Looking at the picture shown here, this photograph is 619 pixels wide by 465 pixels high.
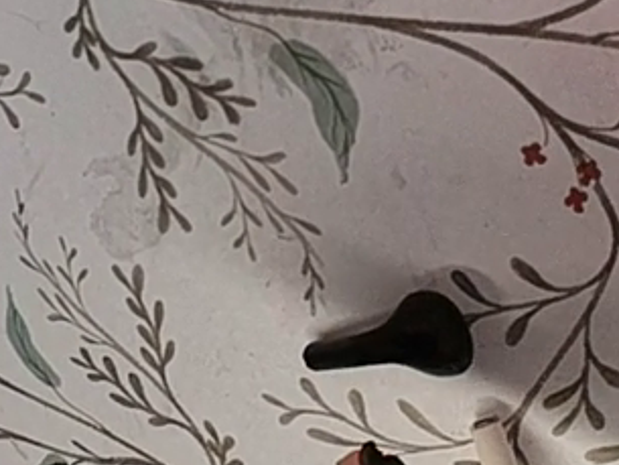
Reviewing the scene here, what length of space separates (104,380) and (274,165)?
73 mm

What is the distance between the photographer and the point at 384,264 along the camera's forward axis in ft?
0.413

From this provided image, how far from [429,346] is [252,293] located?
0.037m

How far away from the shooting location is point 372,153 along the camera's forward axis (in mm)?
121

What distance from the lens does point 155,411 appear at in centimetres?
15.8

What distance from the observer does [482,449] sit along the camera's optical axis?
12.3cm

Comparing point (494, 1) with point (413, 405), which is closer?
point (494, 1)

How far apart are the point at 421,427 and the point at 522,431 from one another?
0.065 ft

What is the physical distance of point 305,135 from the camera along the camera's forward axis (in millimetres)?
124

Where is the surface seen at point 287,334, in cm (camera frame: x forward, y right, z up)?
(13.8, -0.4, -2.0)

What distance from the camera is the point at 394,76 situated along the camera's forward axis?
0.378 ft

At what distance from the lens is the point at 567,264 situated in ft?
0.372

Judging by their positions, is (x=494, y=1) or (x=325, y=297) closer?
(x=494, y=1)

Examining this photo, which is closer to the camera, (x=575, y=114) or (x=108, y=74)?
(x=575, y=114)

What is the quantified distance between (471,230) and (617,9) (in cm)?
4.4

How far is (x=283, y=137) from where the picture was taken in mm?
126

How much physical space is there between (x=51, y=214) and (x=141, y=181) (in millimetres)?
28

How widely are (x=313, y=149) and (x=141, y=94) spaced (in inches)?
1.51

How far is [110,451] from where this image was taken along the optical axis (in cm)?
16.9

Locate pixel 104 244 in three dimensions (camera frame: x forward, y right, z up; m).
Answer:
(0.149, -0.045, -0.003)

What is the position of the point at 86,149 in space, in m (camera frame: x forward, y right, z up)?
(0.144, -0.048, 0.018)
